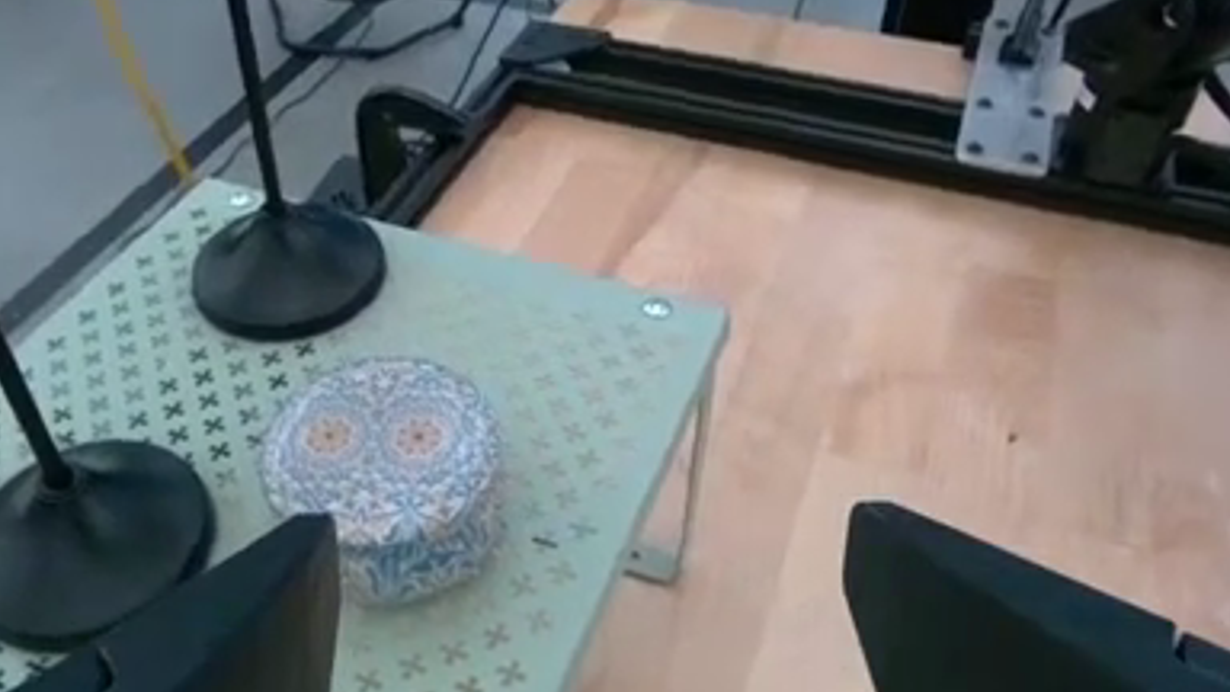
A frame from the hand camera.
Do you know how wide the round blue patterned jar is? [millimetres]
About 59 millimeters.
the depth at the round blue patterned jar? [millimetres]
About 268 millimeters.
